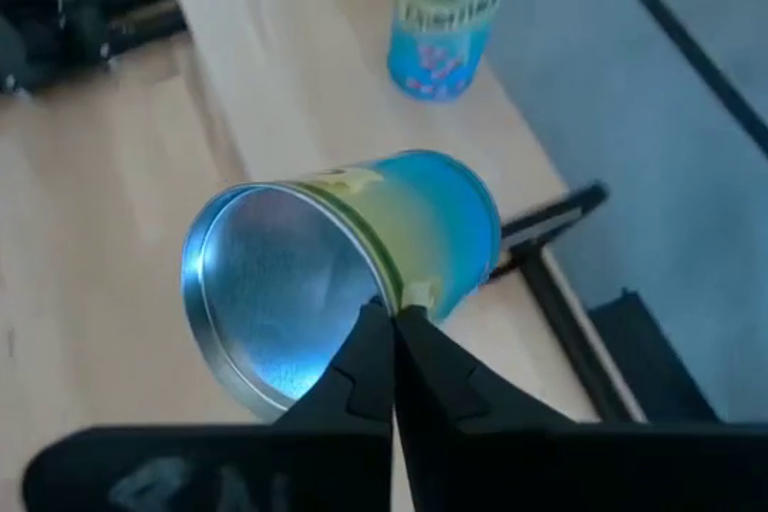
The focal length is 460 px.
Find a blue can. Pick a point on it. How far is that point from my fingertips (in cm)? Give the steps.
Where the fingertips would meet: at (386, 330), depth ≈ 10.9 cm
Blue can: at (441, 27), depth ≈ 26.8 cm
Forward = object depth - fingertip depth = 26.8 - 10.9 = 15.9 cm
Right of the fingertips ≈ 4.8 cm
Down from the fingertips ≈ -15.1 cm
Distance = √(forward² + right² + down²) = √(15.9² + 4.8² + (-15.1)²) = 22.4 cm
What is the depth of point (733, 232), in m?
1.340
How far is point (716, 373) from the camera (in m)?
1.224
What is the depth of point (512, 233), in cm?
26.6
